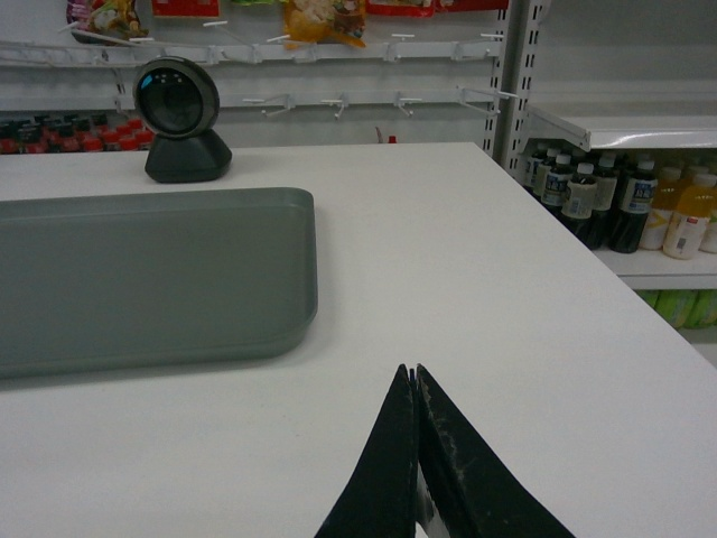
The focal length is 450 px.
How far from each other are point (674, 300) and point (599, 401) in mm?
1137

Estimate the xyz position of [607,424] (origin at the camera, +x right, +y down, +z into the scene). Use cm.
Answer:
(12.1, 7.3, 22.4)

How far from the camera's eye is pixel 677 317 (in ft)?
3.841

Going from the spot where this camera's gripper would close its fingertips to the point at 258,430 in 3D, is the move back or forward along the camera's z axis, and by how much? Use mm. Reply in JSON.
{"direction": "forward", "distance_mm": 119}

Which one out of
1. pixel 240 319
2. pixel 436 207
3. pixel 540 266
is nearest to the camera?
pixel 240 319

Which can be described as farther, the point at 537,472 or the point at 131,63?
the point at 131,63

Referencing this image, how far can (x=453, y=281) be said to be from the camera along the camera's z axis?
13.70 inches

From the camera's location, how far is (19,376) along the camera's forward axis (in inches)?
9.73

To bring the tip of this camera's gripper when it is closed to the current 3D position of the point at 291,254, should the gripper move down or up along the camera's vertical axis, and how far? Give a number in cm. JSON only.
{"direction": "up", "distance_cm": 4.3}

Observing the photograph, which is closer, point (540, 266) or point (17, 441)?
point (17, 441)

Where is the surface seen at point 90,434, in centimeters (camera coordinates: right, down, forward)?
(-13.7, 7.7, 22.0)

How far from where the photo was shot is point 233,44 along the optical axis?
1080 millimetres

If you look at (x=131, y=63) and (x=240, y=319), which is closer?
(x=240, y=319)

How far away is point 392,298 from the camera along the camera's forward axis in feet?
1.070

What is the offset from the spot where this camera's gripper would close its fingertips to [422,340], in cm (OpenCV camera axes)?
(2.6, 1.6, 18.3)

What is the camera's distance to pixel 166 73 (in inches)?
20.32

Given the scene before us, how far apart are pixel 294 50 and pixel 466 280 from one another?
0.958 meters

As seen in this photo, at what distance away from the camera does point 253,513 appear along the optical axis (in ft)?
0.601

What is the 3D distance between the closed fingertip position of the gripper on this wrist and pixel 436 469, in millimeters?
27

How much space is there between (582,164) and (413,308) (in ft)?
2.650

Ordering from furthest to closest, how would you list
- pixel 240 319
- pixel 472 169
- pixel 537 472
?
pixel 472 169 > pixel 240 319 > pixel 537 472

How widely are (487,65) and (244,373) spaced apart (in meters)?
1.113

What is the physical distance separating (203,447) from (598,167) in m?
1.042

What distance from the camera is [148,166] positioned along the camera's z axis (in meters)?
0.552

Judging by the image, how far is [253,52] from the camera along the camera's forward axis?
1.081 metres

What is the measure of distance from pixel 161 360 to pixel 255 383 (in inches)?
2.22

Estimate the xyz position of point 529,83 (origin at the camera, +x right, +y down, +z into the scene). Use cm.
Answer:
(40.2, -48.5, 110.2)
